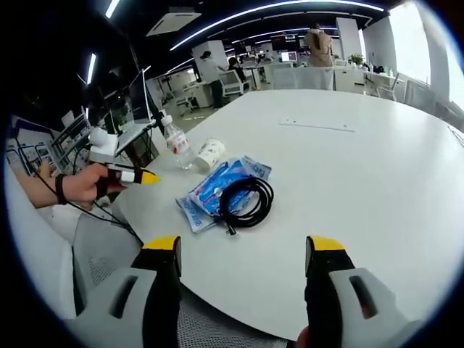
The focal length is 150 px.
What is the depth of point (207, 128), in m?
0.707
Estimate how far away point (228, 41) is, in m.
4.297
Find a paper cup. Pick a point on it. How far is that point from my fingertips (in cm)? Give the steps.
Where the fingertips would meet: at (251, 232), depth ≈ 12.8 cm
Paper cup: at (213, 148), depth ≈ 42.4 cm
Forward = object depth − fingertip depth = 42.4 − 12.8 = 29.6 cm
Right of the fingertips ≈ -8.2 cm
Down from the fingertips ≈ -11.4 cm
Straight-line distance = √(forward² + right² + down²) = √(29.6² + (-8.2)² + (-11.4)²) = 32.8 cm
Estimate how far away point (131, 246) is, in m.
0.274
